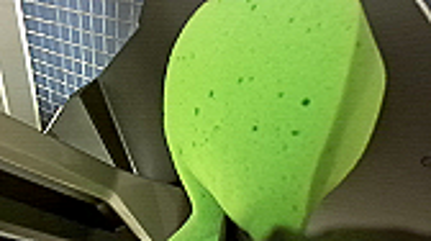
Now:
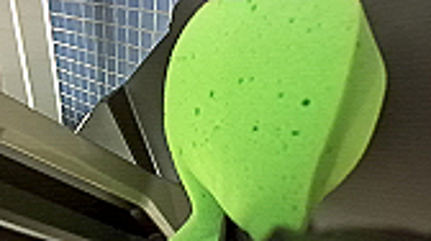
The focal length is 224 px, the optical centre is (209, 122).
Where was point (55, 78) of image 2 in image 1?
[29, 69]
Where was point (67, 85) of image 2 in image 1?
[44, 78]
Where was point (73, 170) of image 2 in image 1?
[34, 167]
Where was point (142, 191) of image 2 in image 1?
[108, 186]
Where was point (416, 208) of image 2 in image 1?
[365, 199]
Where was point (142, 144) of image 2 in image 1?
[117, 139]
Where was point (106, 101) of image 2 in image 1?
[79, 95]
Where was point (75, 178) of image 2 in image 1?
[37, 174]
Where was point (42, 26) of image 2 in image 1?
[14, 17]
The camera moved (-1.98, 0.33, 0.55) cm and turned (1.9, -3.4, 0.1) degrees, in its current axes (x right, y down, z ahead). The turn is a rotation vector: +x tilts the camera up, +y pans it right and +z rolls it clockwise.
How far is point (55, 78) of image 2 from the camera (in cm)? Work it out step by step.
Match in image 1: (29, 69)
Lens distortion: small
With the camera's turn undone = (29, 69) rotated by (-1.9, 3.4, -0.1) degrees = (51, 79)
Parallax in x = 51 - 55 = -4 px, too small to triangulate
Depth ≈ 94.8 cm
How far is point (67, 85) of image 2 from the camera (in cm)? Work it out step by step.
Match in image 1: (44, 78)
Lens distortion: small
With the camera's turn undone = (44, 78) rotated by (-1.9, 3.4, -0.1) degrees = (64, 88)
Parallax in x = 64 - 67 = -3 px, too small to triangulate
Depth ≈ 92.1 cm
